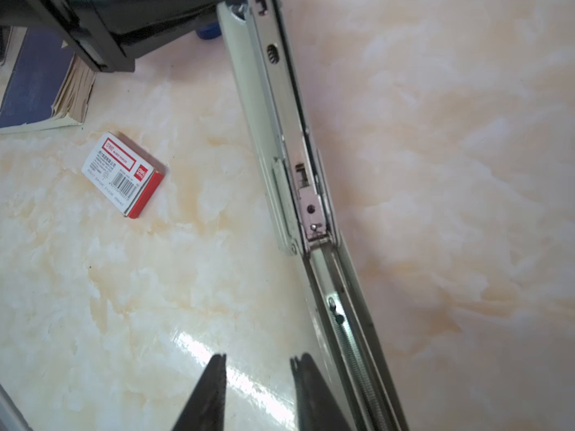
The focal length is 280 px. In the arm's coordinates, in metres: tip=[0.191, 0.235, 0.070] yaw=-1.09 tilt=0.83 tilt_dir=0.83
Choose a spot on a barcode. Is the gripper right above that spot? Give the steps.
Barcode: pixel (123, 184)
Going straight down, the gripper lands at: (295, 344)
Gap right in the image ≈ -0.125 m
Gap up in the image ≈ 0.101 m
Image right, in the arm's axes = (cos(yaw), sin(yaw)) = (cos(-1.09), sin(-1.09)) = (0.462, -0.887)
Image up, in the arm's axes = (-sin(yaw), cos(yaw)) = (0.887, 0.462)
Move = gap right * image right + gap up * image up = -0.125 * (0.462, -0.887) + 0.101 * (0.887, 0.462) = (0.032, 0.158) m
Target = tip + move = (0.191, 0.235) + (0.032, 0.158) = (0.223, 0.393) m
Distance to move = sqrt(0.032^2 + 0.158^2) = 0.161 m
Lined up (within 0.02 m)? 0.161 >= 0.02, so no
